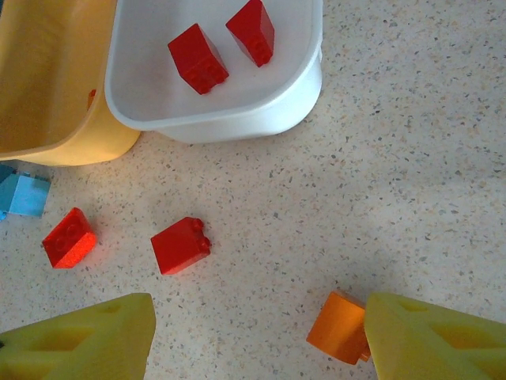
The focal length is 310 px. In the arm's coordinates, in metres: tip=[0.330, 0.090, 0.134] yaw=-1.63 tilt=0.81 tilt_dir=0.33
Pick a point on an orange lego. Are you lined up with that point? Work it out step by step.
Orange lego: at (337, 334)
Where the gripper would land, going straight down: (326, 292)
Offset right in the image ≈ 0.010 m
Offset up in the image ≈ -0.020 m
Image right, in the arm's axes = (cos(yaw), sin(yaw)) = (cos(-1.63), sin(-1.63)) = (-0.059, -0.998)
Image up, in the arm's axes = (-sin(yaw), cos(yaw)) = (0.998, -0.059)
Move = offset right × image right + offset up × image up = 0.010 × (-0.059, -0.998) + (-0.020) × (0.998, -0.059) = (-0.021, -0.009) m
Target = tip + move = (0.330, 0.090) + (-0.021, -0.009) = (0.309, 0.081) m
Length of the move = √((-0.021)² + (-0.009)²) = 0.023 m
Lined up (within 0.02 m)? 0.023 ≥ 0.02, so no
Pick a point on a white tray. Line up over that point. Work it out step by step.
White tray: at (264, 100)
Where the gripper would land, going straight down: (326, 292)
Offset right in the image ≈ -0.016 m
Offset up in the image ≈ 0.106 m
Image right, in the arm's axes = (cos(yaw), sin(yaw)) = (cos(-1.63), sin(-1.63)) = (-0.059, -0.998)
Image up, in the arm's axes = (-sin(yaw), cos(yaw)) = (0.998, -0.059)
Move = offset right × image right + offset up × image up = -0.016 × (-0.059, -0.998) + 0.106 × (0.998, -0.059) = (0.107, 0.010) m
Target = tip + move = (0.330, 0.090) + (0.107, 0.010) = (0.437, 0.100) m
Length of the move = √(0.107² + 0.010²) = 0.107 m
Lined up already (within 0.02 m)? 0.107 ≥ 0.02, so no
